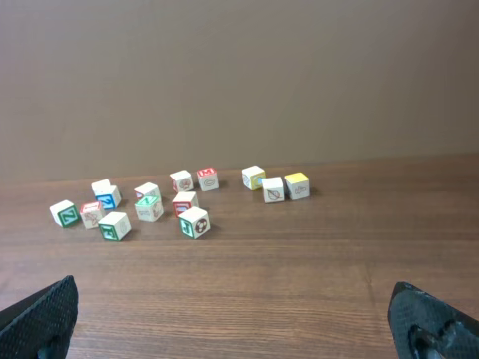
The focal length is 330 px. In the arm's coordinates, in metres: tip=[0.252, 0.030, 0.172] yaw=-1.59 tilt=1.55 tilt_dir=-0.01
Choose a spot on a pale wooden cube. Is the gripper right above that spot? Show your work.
Pale wooden cube: at (193, 218)
Going straight down, the gripper lands: below the picture
Error right in the picture ≈ -0.079 m
Error up in the picture ≈ 0.305 m
Picture right, in the arm's axes = (cos(yaw), sin(yaw)) = (cos(-1.59), sin(-1.59)) = (-0.019, -1.000)
Picture up, in the arm's axes = (-sin(yaw), cos(yaw)) = (1.000, -0.019)
Move = error right × picture right + error up × picture up = -0.079 × (-0.019, -1.000) + 0.305 × (1.000, -0.019) = (0.307, 0.073) m
Goal = tip + move = (0.252, 0.030) + (0.307, 0.073) = (0.559, 0.103) m
Length of the move = √(0.307² + 0.073²) = 0.316 m
Lined up (within 0.02 m)? 0.316 ≥ 0.02, so no
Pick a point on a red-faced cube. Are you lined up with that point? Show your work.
Red-faced cube: at (184, 200)
Going straight down, the gripper lands: below the picture
Error right in the picture ≈ -0.099 m
Error up in the picture ≈ 0.356 m
Picture right, in the arm's axes = (cos(yaw), sin(yaw)) = (cos(-1.59), sin(-1.59)) = (-0.019, -1.000)
Picture up, in the arm's axes = (-sin(yaw), cos(yaw)) = (1.000, -0.019)
Move = error right × picture right + error up × picture up = -0.099 × (-0.019, -1.000) + 0.356 × (1.000, -0.019) = (0.358, 0.092) m
Goal = tip + move = (0.252, 0.030) + (0.358, 0.092) = (0.610, 0.122) m
Length of the move = √(0.358² + 0.092²) = 0.370 m
Lined up (within 0.02 m)? 0.370 ≥ 0.02, so no
